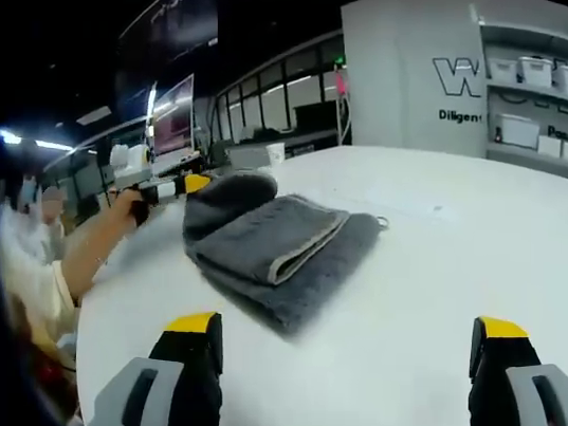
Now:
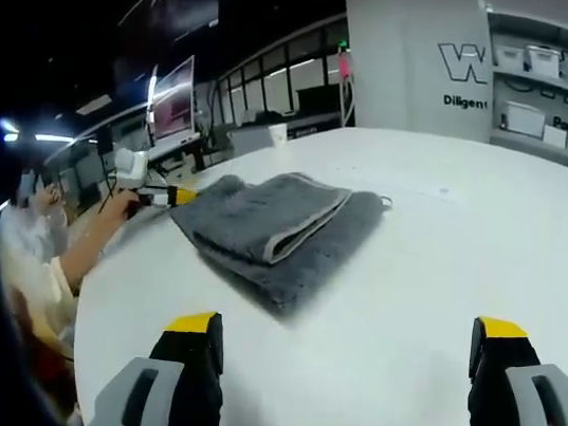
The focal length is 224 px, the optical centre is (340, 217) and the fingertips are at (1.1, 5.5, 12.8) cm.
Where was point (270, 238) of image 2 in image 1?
[273, 260]
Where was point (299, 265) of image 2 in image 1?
[302, 285]
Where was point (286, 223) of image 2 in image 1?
[287, 245]
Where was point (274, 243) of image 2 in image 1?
[277, 265]
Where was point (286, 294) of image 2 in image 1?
[290, 313]
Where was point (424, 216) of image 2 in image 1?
[419, 235]
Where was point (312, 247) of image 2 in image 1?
[313, 268]
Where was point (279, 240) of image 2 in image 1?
[282, 262]
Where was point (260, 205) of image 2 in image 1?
[262, 227]
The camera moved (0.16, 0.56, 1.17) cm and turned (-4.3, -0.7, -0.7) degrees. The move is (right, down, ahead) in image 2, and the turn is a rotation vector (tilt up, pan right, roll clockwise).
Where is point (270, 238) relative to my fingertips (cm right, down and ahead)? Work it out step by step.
In image 1: (273, 260)
Lens distortion: small
Without the rotation = (273, 260) rotated by (4.3, 0.7, 0.7) degrees = (276, 242)
Disparity in x = 276 - 270 = 6 px, too small to triangulate
Estimated depth: about 17.2 cm
Right of the camera: about -5.6 cm
Down from the camera: about 1.7 cm
From the fingertips = (right, down, depth) - fingertips = (-5.6, 1.7, 17.2) - (1.1, 5.5, 12.8) = (-6.7, -3.8, 4.4) cm
If I closed now, would that point be between the fingertips? no
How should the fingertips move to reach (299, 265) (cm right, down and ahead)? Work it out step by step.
In image 1: (302, 285)
Lens distortion: small
Without the rotation = (302, 285) rotated by (4.3, 0.7, 0.7) degrees = (305, 266)
Disparity in x = 305 - 299 = 6 px, too small to triangulate
Estimated depth: about 17.4 cm
Right of the camera: about -3.2 cm
Down from the camera: about 3.9 cm
From the fingertips = (right, down, depth) - fingertips = (-3.2, 3.9, 17.4) - (1.1, 5.5, 12.8) = (-4.3, -1.6, 4.6) cm
If I closed now, would that point be between the fingertips? no
